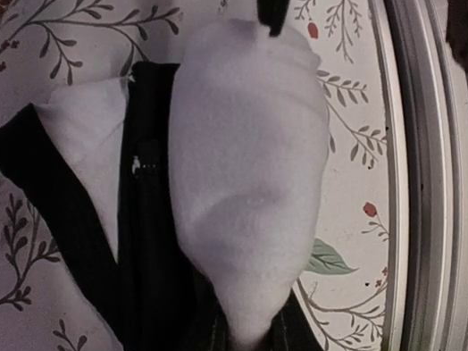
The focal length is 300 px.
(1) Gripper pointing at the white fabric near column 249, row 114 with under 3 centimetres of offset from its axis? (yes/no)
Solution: no
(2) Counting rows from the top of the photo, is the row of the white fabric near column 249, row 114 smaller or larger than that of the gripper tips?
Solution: smaller
